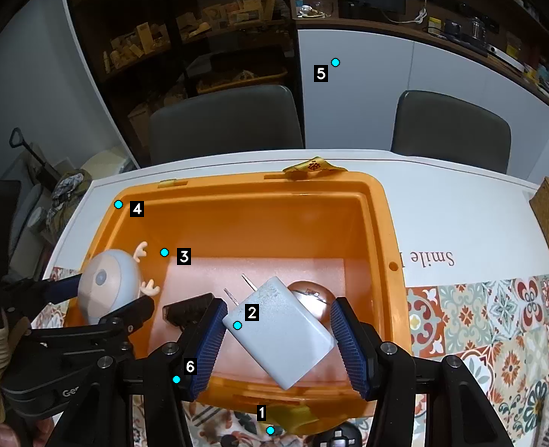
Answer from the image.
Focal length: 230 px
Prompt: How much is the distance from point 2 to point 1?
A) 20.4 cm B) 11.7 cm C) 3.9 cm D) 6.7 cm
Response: A)

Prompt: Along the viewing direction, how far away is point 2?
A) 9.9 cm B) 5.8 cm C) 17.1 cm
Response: A)

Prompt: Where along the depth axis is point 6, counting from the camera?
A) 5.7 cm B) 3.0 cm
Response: A)

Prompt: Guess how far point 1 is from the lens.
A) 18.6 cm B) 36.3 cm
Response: A)

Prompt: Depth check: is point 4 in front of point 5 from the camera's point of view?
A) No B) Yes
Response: B)

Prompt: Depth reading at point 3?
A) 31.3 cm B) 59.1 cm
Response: A)

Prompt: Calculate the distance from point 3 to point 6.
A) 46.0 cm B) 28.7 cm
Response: B)

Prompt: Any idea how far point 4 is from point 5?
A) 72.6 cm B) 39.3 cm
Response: A)

